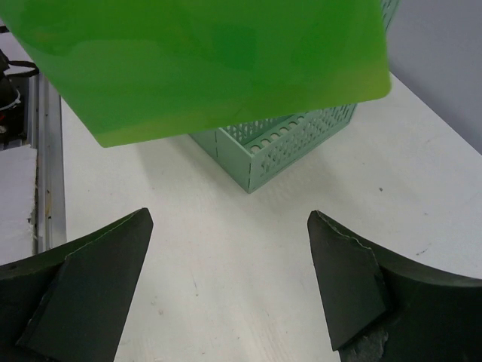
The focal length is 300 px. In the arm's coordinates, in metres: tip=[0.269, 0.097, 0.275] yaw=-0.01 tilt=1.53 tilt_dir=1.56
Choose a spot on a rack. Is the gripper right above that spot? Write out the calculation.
Rack: pixel (287, 143)
Where the gripper would land: (222, 327)
Offset right in the image ≈ 0.086 m
Offset up in the image ≈ 0.241 m
Image right, in the arm's axes = (cos(yaw), sin(yaw)) = (cos(-0.01), sin(-0.01)) = (1.000, -0.010)
Image up, in the arm's axes = (-sin(yaw), cos(yaw)) = (0.010, 1.000)
Move = offset right × image right + offset up × image up = 0.086 × (1.000, -0.010) + 0.241 × (0.010, 1.000) = (0.088, 0.240) m
New position = tip + move = (0.269, 0.097) + (0.088, 0.240) = (0.357, 0.337) m
Length of the move = √(0.088² + 0.240²) = 0.256 m
Lined up (within 0.02 m)? 0.256 ≥ 0.02, so no
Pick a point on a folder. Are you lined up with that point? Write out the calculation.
Folder: pixel (203, 61)
Where the gripper would land: (222, 327)
Offset right in the image ≈ -0.020 m
Offset up in the image ≈ 0.104 m
Image right, in the arm's axes = (cos(yaw), sin(yaw)) = (cos(-0.01), sin(-0.01)) = (1.000, -0.010)
Image up, in the arm's axes = (-sin(yaw), cos(yaw)) = (0.010, 1.000)
Move = offset right × image right + offset up × image up = -0.020 × (1.000, -0.010) + 0.104 × (0.010, 1.000) = (-0.019, 0.104) m
New position = tip + move = (0.269, 0.097) + (-0.019, 0.104) = (0.250, 0.201) m
Length of the move = √((-0.019)² + 0.104²) = 0.106 m
Lined up (within 0.02 m)? 0.106 ≥ 0.02, so no
